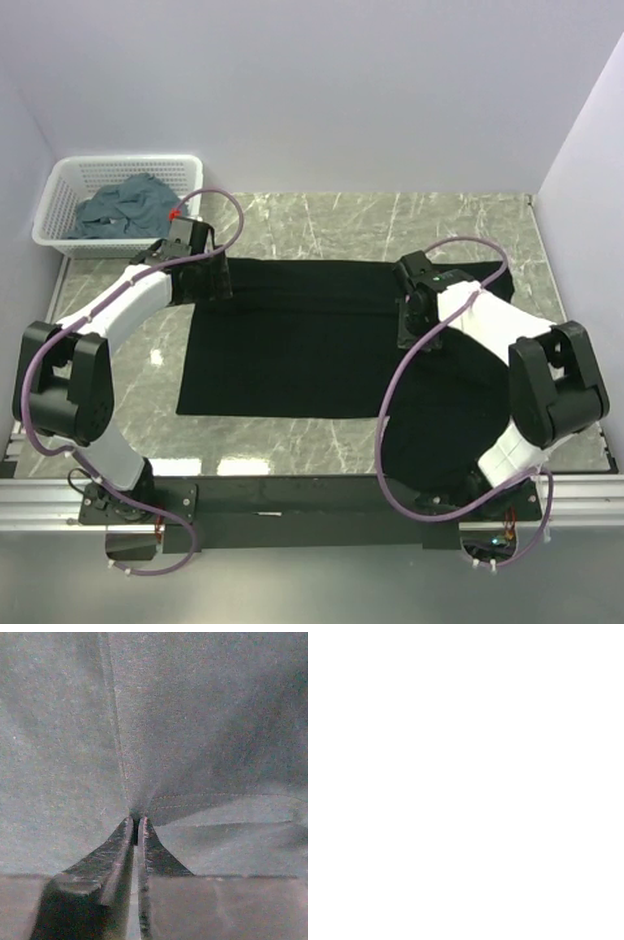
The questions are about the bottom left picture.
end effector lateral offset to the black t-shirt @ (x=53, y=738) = Left: 1.8 inches.
